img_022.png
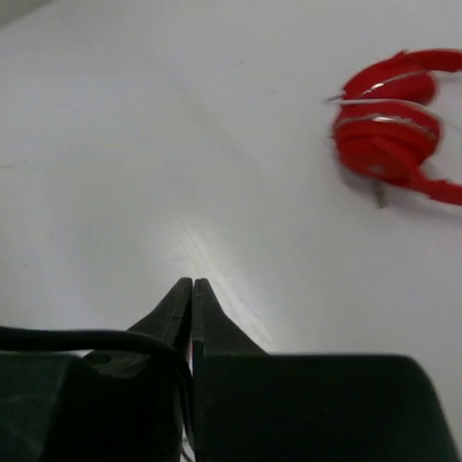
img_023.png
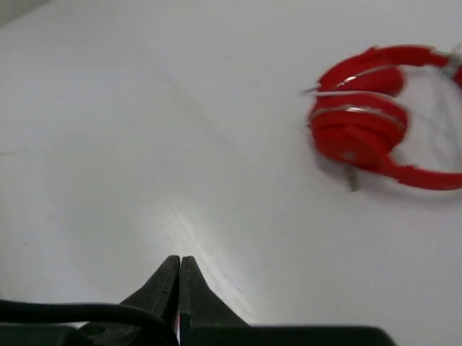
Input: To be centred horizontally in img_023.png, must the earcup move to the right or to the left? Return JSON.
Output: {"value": "left"}
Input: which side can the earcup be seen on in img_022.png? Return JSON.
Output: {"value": "right"}
